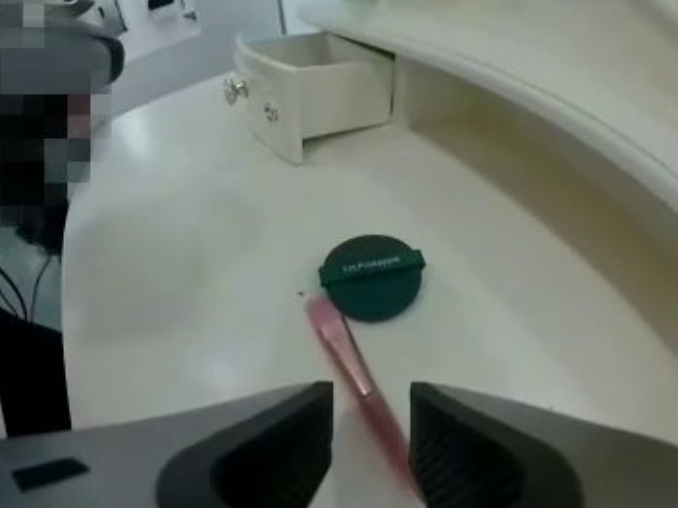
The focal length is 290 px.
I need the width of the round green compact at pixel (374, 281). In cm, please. 5.4 cm
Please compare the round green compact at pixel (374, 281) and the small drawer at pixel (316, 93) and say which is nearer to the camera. the round green compact
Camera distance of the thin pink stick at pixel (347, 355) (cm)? 13.4 cm
